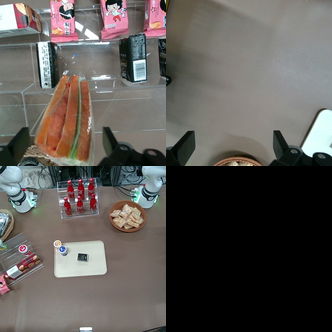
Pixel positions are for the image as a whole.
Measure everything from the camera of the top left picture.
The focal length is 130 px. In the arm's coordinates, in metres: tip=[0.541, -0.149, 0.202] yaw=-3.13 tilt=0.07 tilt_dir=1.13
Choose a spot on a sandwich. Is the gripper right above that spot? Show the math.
Sandwich: at (66, 121)
Where the gripper would land: (67, 128)
Offset right in the image ≈ 0.001 m
Offset up in the image ≈ 0.018 m
Image right, in the arm's axes = (cos(yaw), sin(yaw)) = (cos(-3.13), sin(-3.13)) = (-1.000, -0.012)
Image up, in the arm's axes = (-sin(yaw), cos(yaw)) = (0.012, -1.000)
Move = offset right × image right + offset up × image up = 0.001 × (-1.000, -0.012) + 0.018 × (0.012, -1.000) = (-0.001, -0.018) m
Target = tip + move = (0.541, -0.149) + (-0.001, -0.018) = (0.540, -0.167) m
Distance to move = √((-0.001)² + (-0.018)²) = 0.018 m
Lined up (within 0.02 m)? 0.018 < 0.02, so yes
